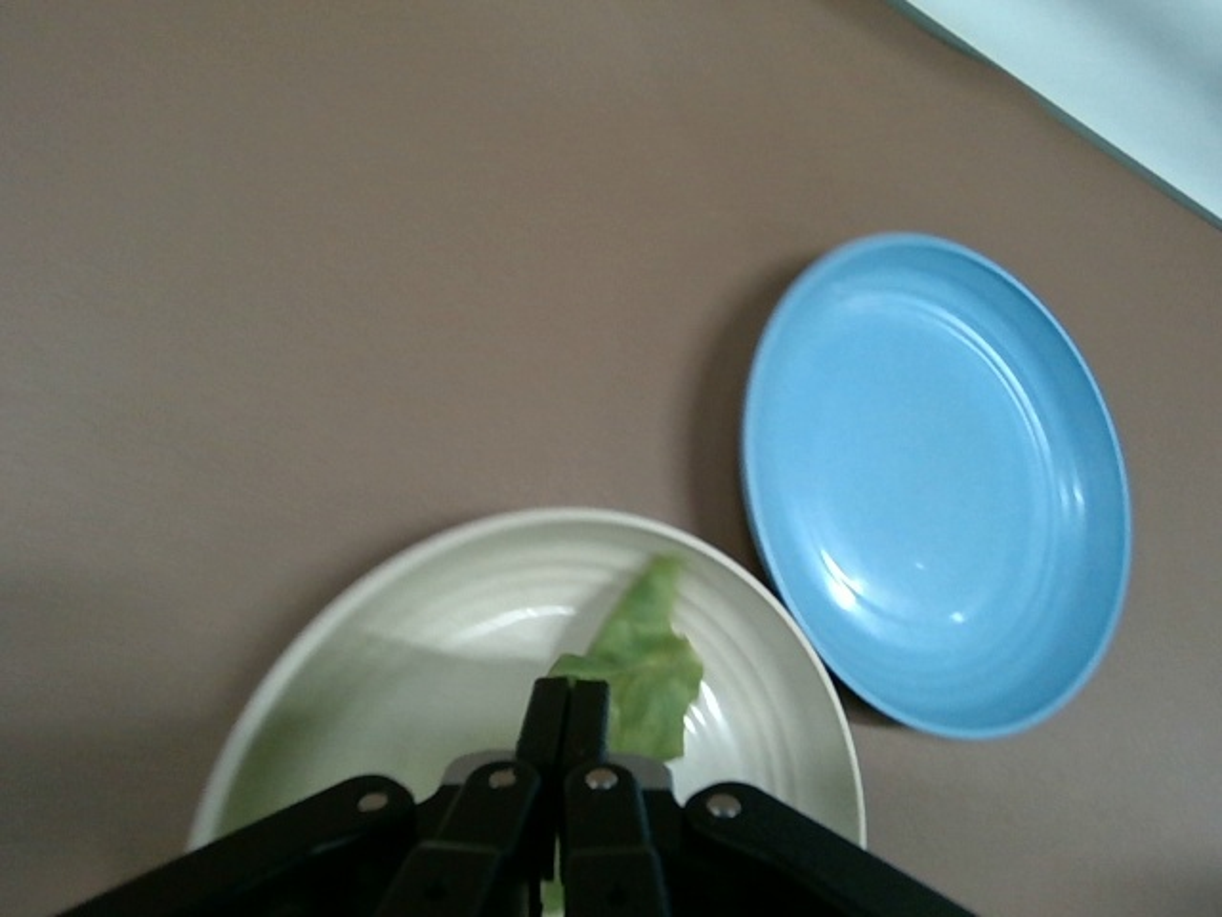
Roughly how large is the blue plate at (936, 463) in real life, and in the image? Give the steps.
Real size ~ 19.3 cm
Edge pixels: (823, 259), (1050, 713)
Size in the image = sqrt((1050 - 823)**2 + (713 - 259)**2) = 508 px
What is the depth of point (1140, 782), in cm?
33.1
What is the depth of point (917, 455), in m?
0.309
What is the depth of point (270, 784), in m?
0.188
